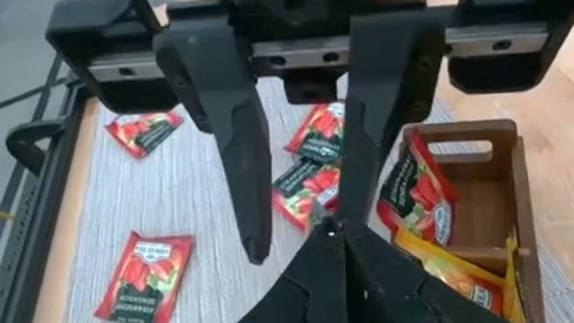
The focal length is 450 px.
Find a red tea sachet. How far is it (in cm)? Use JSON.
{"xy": [145, 281], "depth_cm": 36.1}
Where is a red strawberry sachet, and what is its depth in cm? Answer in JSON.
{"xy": [418, 197], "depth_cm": 27.7}
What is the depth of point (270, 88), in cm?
47.8
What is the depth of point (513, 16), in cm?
15.6
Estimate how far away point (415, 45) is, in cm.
14.5
